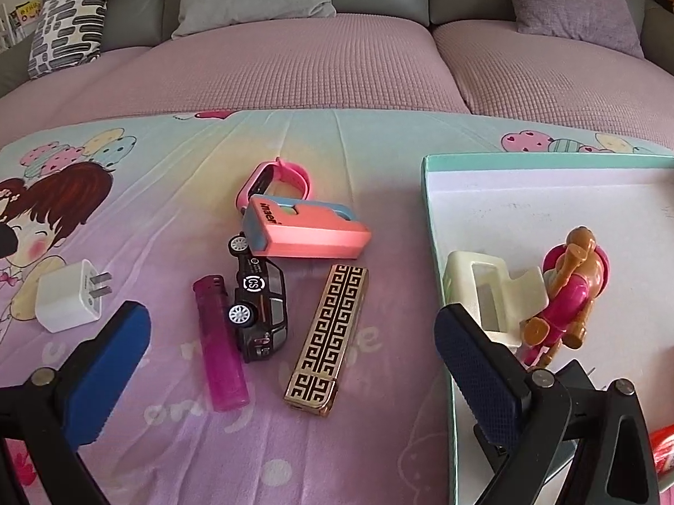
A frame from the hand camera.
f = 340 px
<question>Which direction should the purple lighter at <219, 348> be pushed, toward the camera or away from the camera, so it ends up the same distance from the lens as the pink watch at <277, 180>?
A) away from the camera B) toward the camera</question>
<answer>A</answer>
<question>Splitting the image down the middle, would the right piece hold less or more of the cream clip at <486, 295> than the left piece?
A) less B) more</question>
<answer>B</answer>
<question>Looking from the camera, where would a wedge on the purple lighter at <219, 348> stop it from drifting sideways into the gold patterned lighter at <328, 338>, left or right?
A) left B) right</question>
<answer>B</answer>
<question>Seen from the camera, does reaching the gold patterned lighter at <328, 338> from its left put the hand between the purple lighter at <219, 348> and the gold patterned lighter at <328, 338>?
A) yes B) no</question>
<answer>A</answer>
